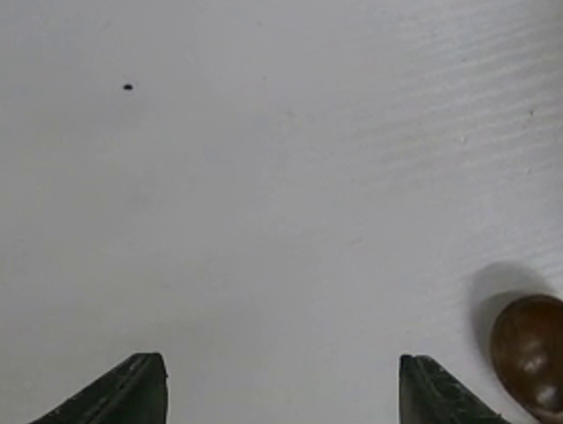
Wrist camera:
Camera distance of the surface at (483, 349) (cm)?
27.0
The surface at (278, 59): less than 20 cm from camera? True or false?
false
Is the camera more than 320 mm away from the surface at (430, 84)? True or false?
false
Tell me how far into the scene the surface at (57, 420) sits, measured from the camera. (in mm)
107
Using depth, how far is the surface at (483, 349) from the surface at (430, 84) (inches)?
3.6
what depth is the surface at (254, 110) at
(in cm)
25.1
